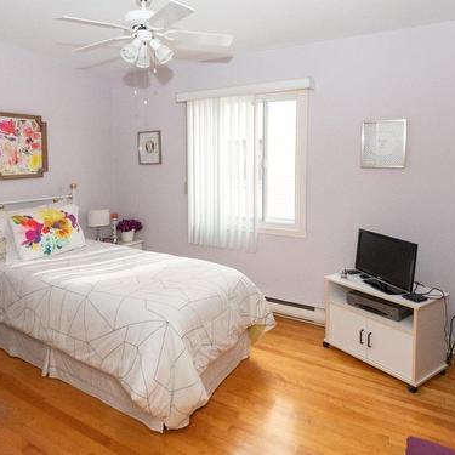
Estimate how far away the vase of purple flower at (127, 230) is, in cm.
453.5
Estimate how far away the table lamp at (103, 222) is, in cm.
431.2
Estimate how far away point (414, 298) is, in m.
2.706
